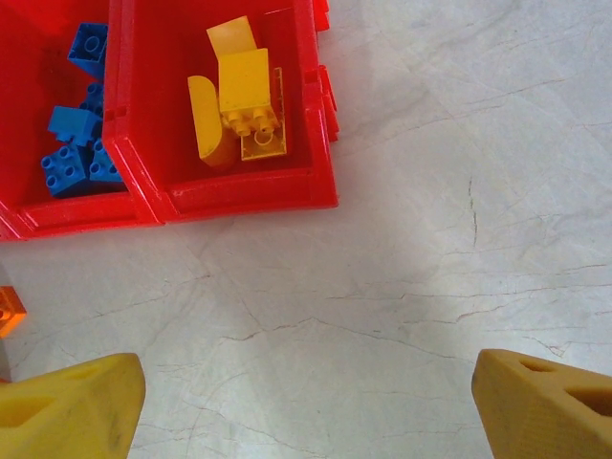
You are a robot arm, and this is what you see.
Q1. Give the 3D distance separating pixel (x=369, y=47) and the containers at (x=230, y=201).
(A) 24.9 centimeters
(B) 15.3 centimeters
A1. B

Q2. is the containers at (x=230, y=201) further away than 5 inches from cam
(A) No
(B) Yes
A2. B

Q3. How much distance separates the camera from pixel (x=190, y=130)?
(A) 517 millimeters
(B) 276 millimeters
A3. B

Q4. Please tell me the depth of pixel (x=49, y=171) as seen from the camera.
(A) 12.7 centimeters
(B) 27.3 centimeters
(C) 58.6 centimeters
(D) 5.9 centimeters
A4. B

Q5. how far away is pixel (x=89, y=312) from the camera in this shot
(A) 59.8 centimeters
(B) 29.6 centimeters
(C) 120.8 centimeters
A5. B

